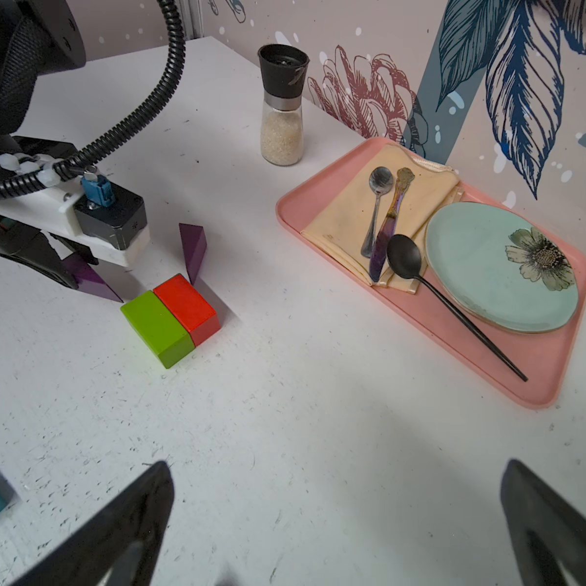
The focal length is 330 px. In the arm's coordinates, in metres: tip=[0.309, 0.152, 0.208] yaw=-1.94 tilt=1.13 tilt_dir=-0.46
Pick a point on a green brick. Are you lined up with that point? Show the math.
Green brick: at (162, 332)
Where the gripper would land if lowered vertically: (290, 530)
Offset right in the image ≈ -0.126 m
Offset up in the image ≈ 0.130 m
Image right, in the arm's axes = (cos(yaw), sin(yaw)) = (cos(-1.94), sin(-1.94)) = (-0.361, -0.933)
Image up, in the arm's axes = (-sin(yaw), cos(yaw)) = (0.933, -0.361)
Move = offset right · image right + offset up · image up = -0.126 · (-0.361, -0.933) + 0.130 · (0.933, -0.361) = (0.167, 0.071) m
Target = tip + move = (0.309, 0.152) + (0.167, 0.071) = (0.476, 0.223) m
Length of the move = √(0.167² + 0.071²) = 0.181 m
Lined up (within 0.02 m)? 0.181 ≥ 0.02, so no
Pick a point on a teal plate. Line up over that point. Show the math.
Teal plate: at (501, 267)
Where the gripper would land if lowered vertically: (290, 530)
Offset right in the image ≈ 0.247 m
Offset up in the image ≈ 0.269 m
Image right, in the arm's axes = (cos(yaw), sin(yaw)) = (cos(-1.94), sin(-1.94)) = (-0.361, -0.933)
Image up, in the arm's axes = (-sin(yaw), cos(yaw)) = (0.933, -0.361)
Move = offset right · image right + offset up · image up = 0.247 · (-0.361, -0.933) + 0.269 · (0.933, -0.361) = (0.162, -0.328) m
Target = tip + move = (0.309, 0.152) + (0.162, -0.328) = (0.471, -0.176) m
Length of the move = √(0.162² + (-0.328)²) = 0.366 m
Lined up before moving (within 0.02 m)? 0.366 ≥ 0.02, so no
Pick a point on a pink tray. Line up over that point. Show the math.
Pink tray: at (540, 352)
Where the gripper would land if lowered vertically: (290, 530)
Offset right in the image ≈ 0.266 m
Offset up in the image ≈ 0.160 m
Image right, in the arm's axes = (cos(yaw), sin(yaw)) = (cos(-1.94), sin(-1.94)) = (-0.361, -0.933)
Image up, in the arm's axes = (-sin(yaw), cos(yaw)) = (0.933, -0.361)
Move = offset right · image right + offset up · image up = 0.266 · (-0.361, -0.933) + 0.160 · (0.933, -0.361) = (0.053, -0.306) m
Target = tip + move = (0.309, 0.152) + (0.053, -0.306) = (0.362, -0.154) m
Length of the move = √(0.053² + (-0.306)²) = 0.311 m
Lined up before moving (within 0.02 m)? 0.311 ≥ 0.02, so no
